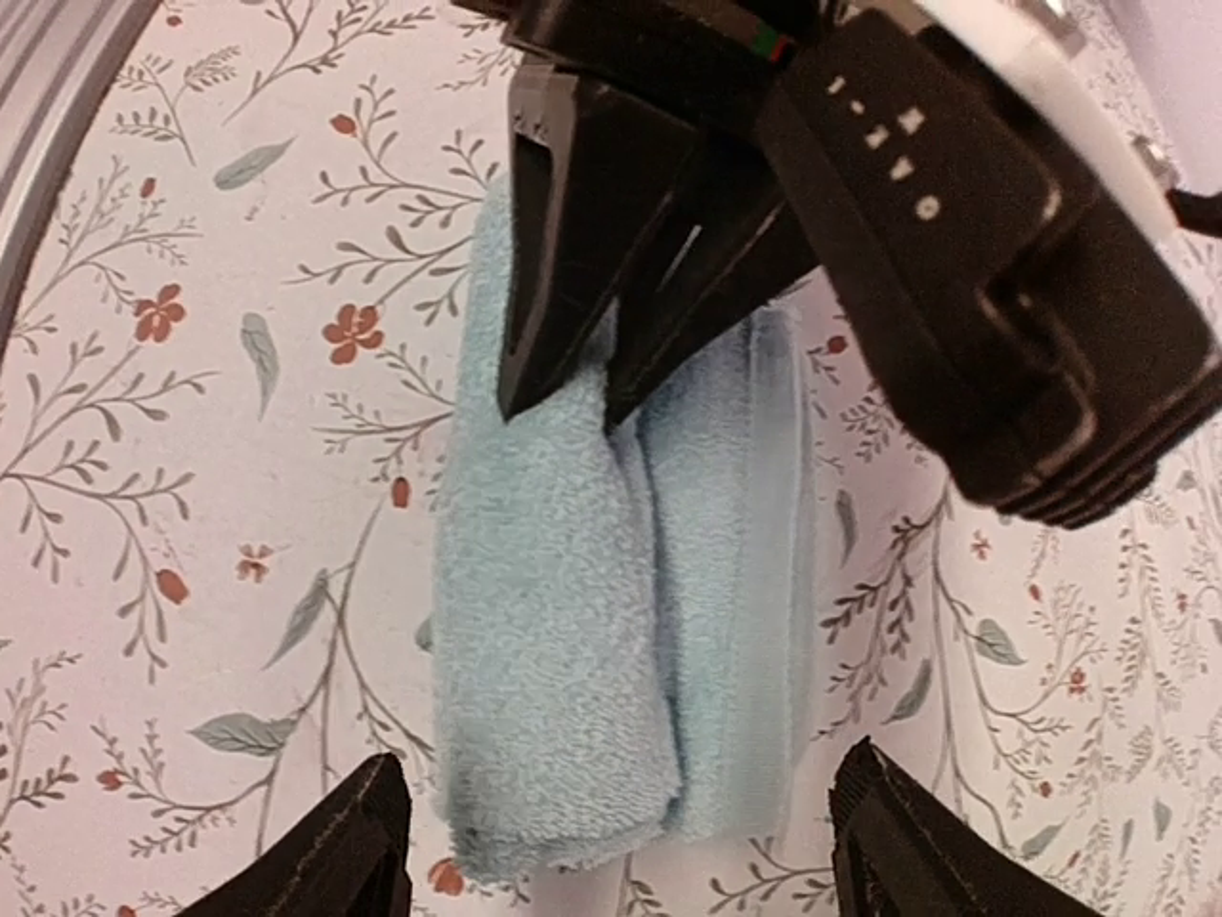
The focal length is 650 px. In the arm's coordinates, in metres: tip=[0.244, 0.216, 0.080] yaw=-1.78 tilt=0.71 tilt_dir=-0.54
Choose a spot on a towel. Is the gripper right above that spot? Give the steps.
Towel: pixel (621, 629)
Spot straight below the gripper: (593, 759)
Error right in the picture ≈ 0.006 m
Error up in the picture ≈ 0.025 m
Picture right, in the arm's axes = (cos(yaw), sin(yaw)) = (cos(-1.78), sin(-1.78)) = (-0.208, -0.978)
Picture up, in the arm's axes = (-sin(yaw), cos(yaw)) = (0.978, -0.208)
Move = error right × picture right + error up × picture up = 0.006 × (-0.208, -0.978) + 0.025 × (0.978, -0.208) = (0.023, -0.011) m
Goal = tip + move = (0.244, 0.216) + (0.023, -0.011) = (0.267, 0.205) m
Length of the move = √(0.023² + (-0.011)²) = 0.025 m
Lined up (within 0.02 m)? 0.025 ≥ 0.02, so no
